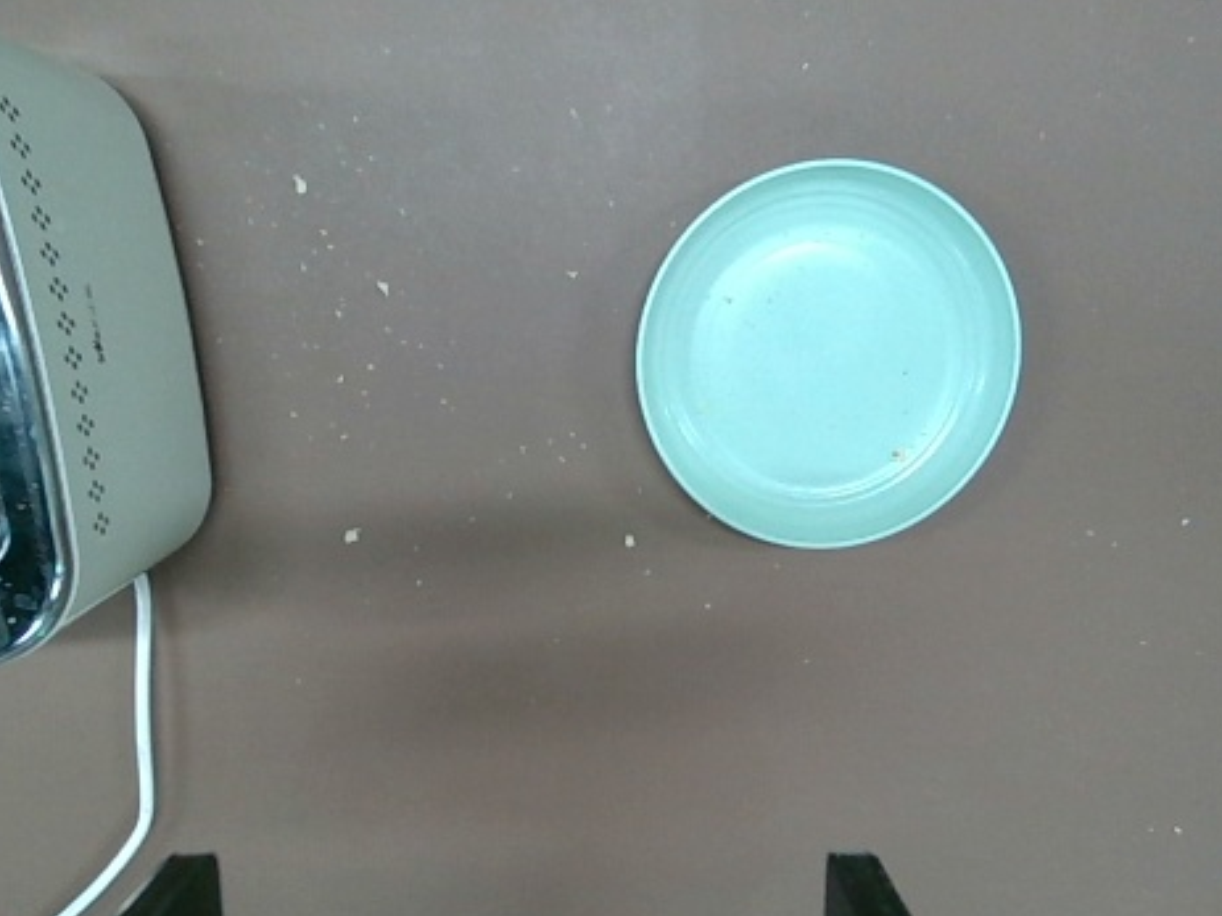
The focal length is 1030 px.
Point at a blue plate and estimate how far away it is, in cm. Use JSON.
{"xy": [832, 333], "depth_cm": 53.6}
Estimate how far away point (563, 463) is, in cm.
55.2
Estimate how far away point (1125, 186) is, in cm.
52.9
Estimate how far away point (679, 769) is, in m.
0.591
